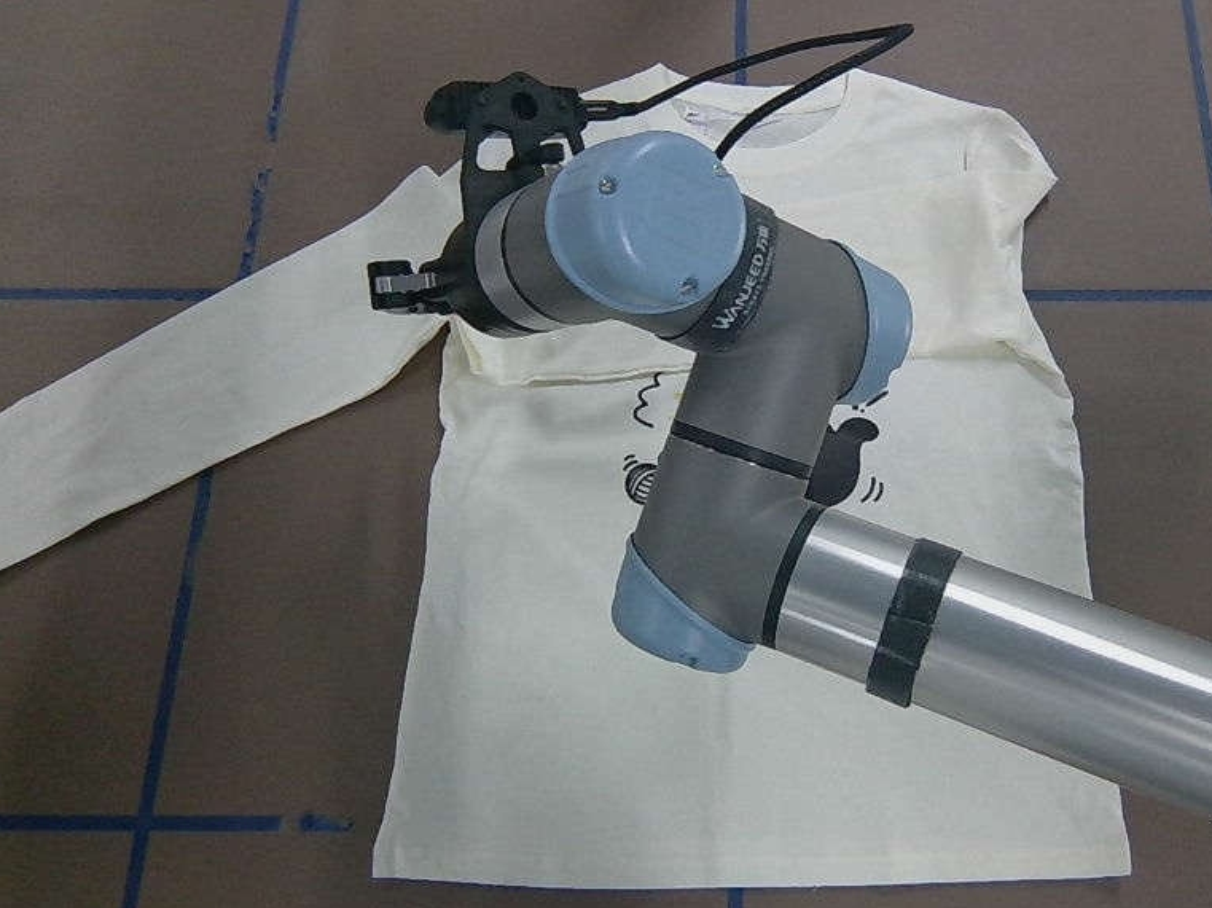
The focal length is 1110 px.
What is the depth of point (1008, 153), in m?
0.937
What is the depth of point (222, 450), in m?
0.845
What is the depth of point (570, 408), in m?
0.856
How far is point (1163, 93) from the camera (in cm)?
97.8
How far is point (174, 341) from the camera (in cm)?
87.8
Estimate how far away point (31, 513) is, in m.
0.823
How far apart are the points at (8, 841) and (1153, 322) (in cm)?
90.6
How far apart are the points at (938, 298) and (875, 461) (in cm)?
14.5
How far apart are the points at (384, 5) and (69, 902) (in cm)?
74.6
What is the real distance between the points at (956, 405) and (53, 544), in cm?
67.9
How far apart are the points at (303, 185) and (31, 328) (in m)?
0.237
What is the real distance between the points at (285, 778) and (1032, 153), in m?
0.744
